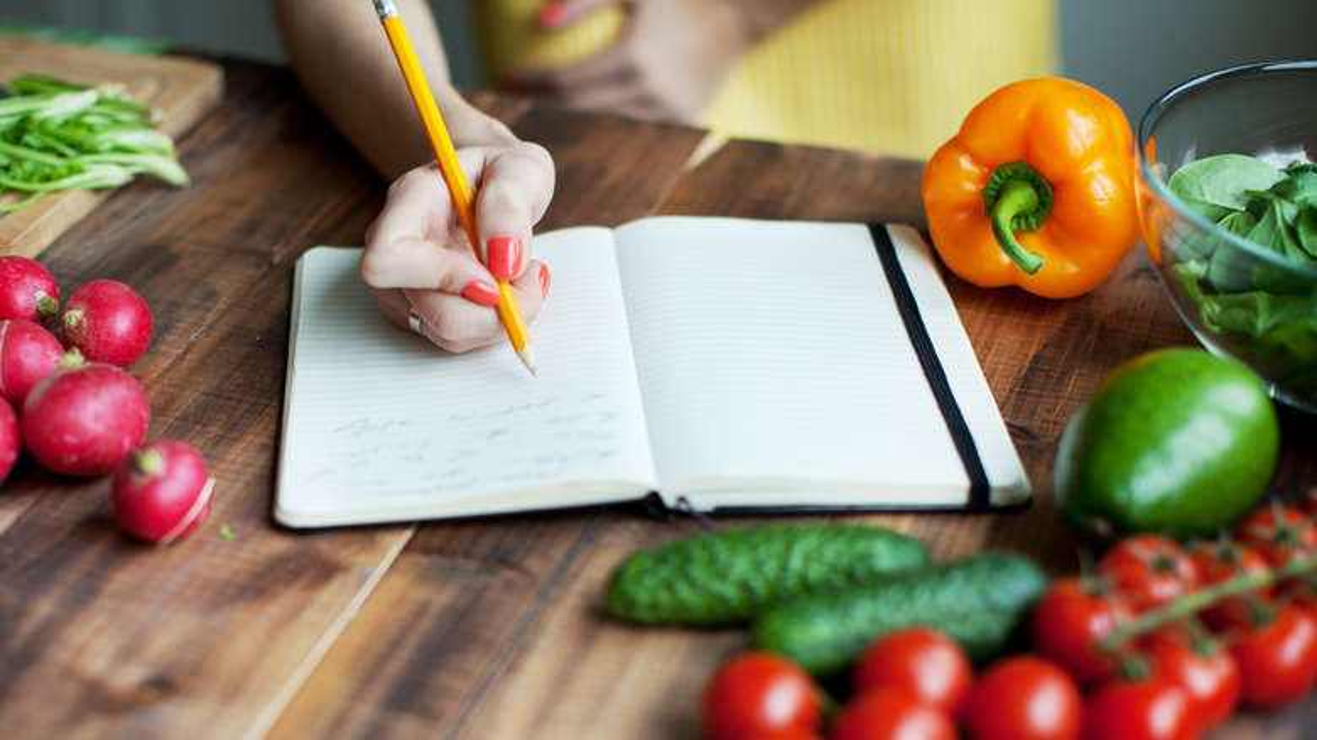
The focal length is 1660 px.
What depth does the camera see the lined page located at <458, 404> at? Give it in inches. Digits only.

24.3

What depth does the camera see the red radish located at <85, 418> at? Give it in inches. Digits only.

22.7

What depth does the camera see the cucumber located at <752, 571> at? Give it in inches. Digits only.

20.8

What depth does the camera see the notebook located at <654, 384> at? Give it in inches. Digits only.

24.4

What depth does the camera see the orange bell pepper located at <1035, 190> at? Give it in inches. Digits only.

26.4

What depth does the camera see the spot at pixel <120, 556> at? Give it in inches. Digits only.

22.3

